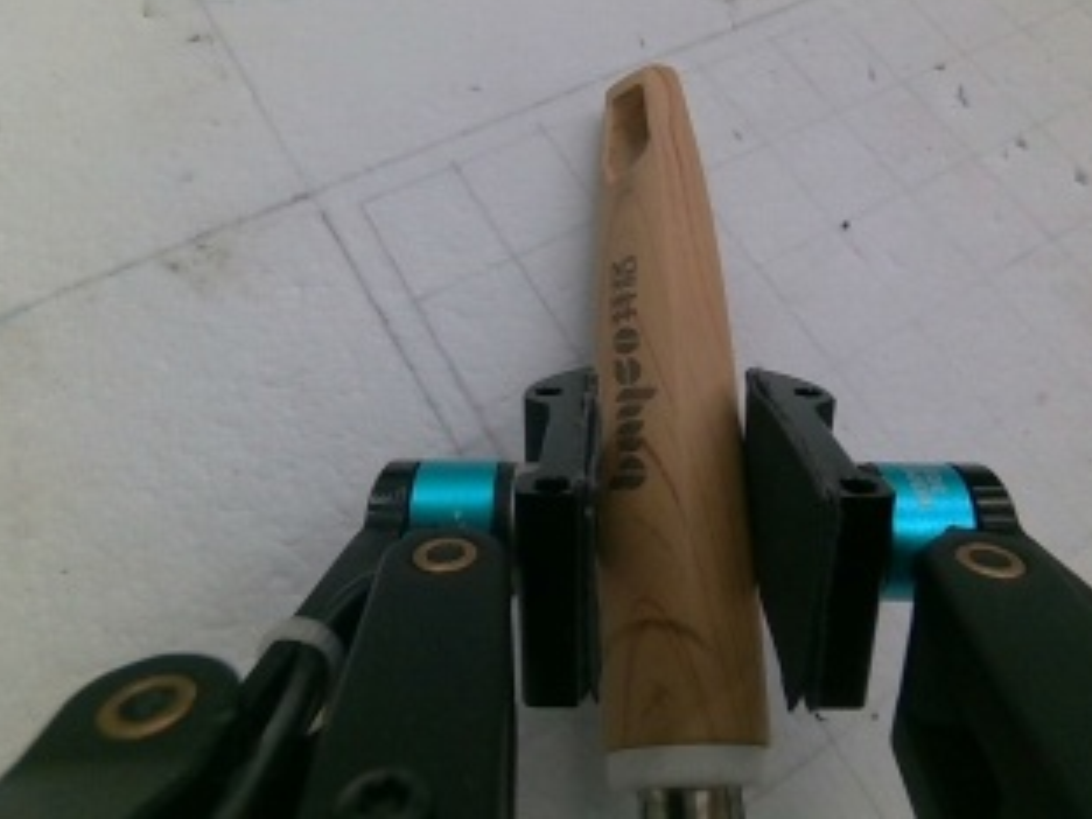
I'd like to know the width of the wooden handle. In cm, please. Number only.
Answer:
1.7
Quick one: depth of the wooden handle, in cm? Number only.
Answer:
8.2
